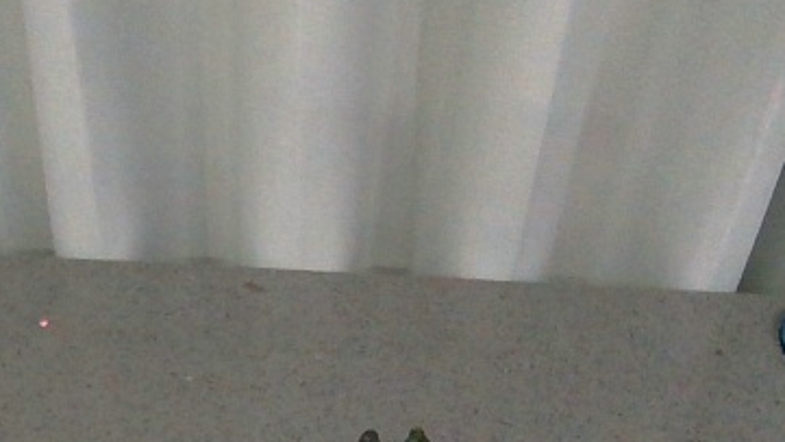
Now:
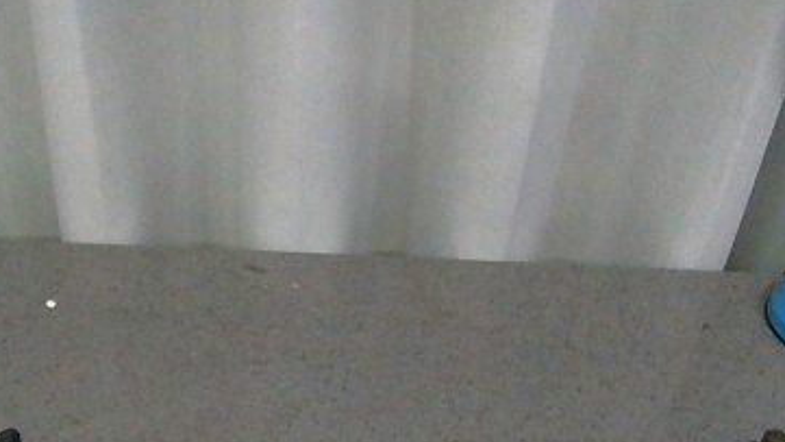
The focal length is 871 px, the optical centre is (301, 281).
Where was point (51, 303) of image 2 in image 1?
[43, 323]
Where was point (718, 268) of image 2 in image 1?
[731, 290]
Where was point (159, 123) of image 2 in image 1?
[157, 136]
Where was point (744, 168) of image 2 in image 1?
[760, 188]
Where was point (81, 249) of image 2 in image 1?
[74, 265]
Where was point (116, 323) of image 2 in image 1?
[110, 344]
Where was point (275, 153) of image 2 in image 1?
[275, 168]
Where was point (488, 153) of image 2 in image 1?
[495, 170]
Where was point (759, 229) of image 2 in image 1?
[774, 249]
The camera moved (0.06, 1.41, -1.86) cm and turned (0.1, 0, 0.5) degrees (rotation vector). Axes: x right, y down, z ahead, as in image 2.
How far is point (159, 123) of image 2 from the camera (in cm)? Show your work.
In image 1: (157, 136)
Lens distortion: small
With the camera's turn undone = (157, 136) rotated by (-0.1, 0, -0.5) degrees = (156, 139)
Shift in y = 139 - 123 = 16 px
Pixels from centre = 139 - 281 = -142 px
Depth = (focal length × move down - pixels from centre × move ahead) / shift = (871 × 1.41 - (-142) × (-1.86)) / 16 = (1228.11 - 264.12) / 16 = 963.99 / 16 = 60.2 cm
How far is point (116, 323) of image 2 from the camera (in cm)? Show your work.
In image 1: (110, 344)
Lens distortion: small
With the camera's turn undone = (110, 344) rotated by (-0.1, 0, -0.5) degrees = (111, 347)
Shift in y = 347 - 323 = 24 px
Pixels from centre = 347 - 281 = 66 px
Depth = (focal length × move down - pixels from centre × move ahead) / shift = (871 × 1.41 - 66 × (-1.86)) / 24 = (1228.11 - (-122.76)) / 24 = 1350.87 / 24 = 56.3 cm
